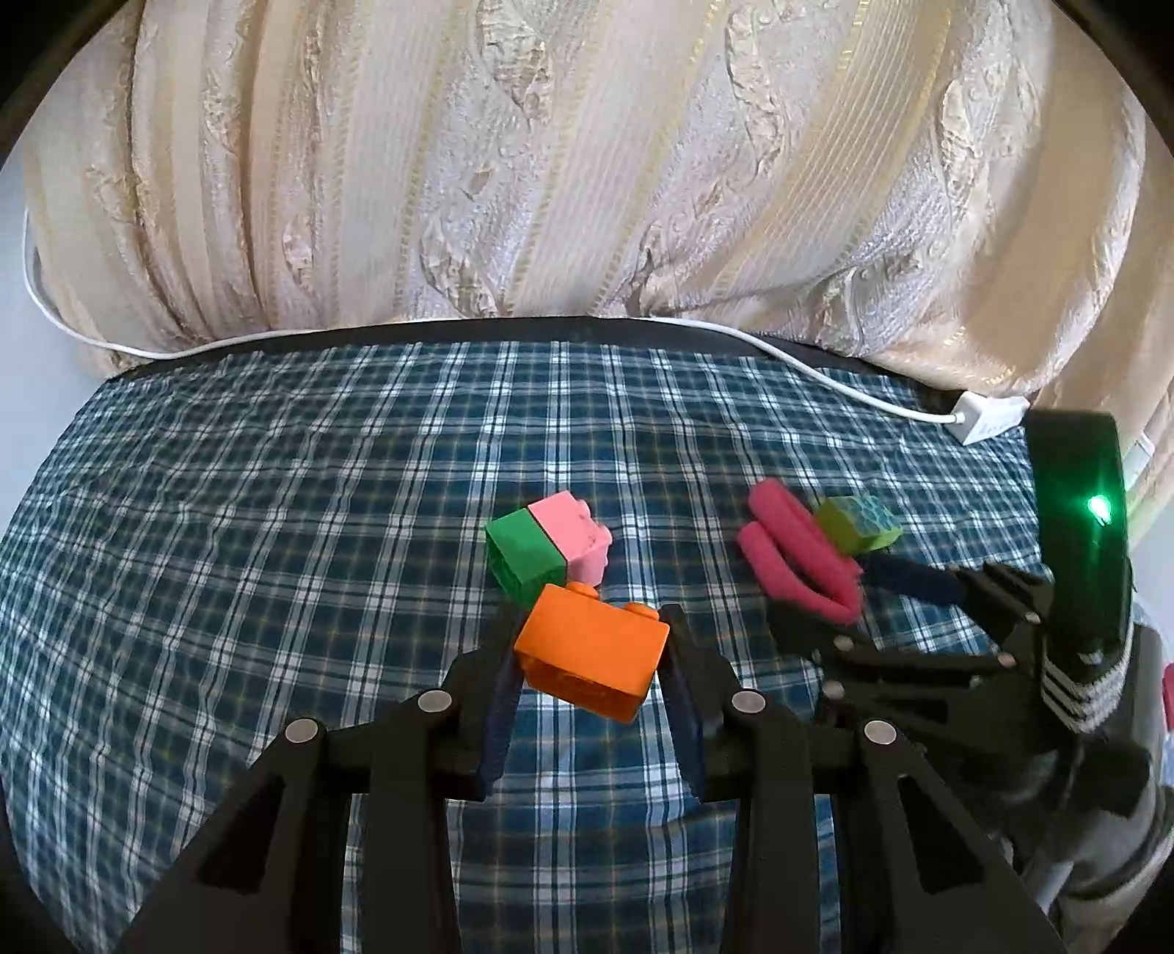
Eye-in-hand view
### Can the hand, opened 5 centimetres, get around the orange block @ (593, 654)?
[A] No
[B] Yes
B

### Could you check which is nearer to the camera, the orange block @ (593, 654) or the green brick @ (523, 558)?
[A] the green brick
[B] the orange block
B

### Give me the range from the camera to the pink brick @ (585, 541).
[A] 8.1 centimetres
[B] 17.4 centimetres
B

